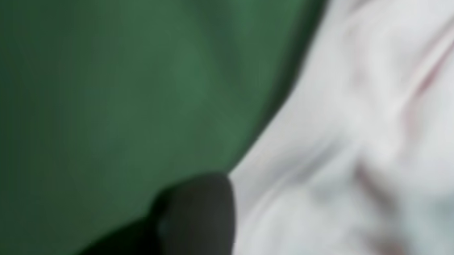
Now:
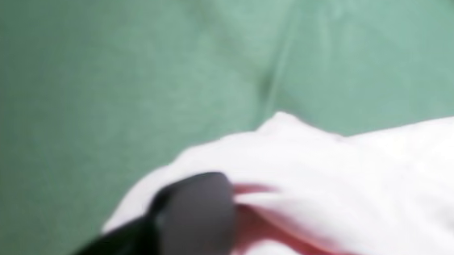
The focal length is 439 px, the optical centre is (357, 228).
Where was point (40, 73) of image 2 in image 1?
out of view
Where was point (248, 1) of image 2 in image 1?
out of view
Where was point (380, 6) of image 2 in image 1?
out of view
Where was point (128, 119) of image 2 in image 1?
out of view
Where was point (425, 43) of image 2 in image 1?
out of view
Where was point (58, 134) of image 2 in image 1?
out of view
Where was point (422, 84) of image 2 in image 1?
out of view
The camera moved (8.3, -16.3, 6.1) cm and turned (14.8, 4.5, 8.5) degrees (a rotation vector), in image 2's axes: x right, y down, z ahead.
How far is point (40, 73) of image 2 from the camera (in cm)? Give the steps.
Same point in image 1: out of view, so can't triangulate
Estimated depth ≈ 18.3 cm
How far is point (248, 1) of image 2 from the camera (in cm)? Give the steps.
Same point in image 1: out of view, so can't triangulate
Estimated depth ≈ 24.3 cm
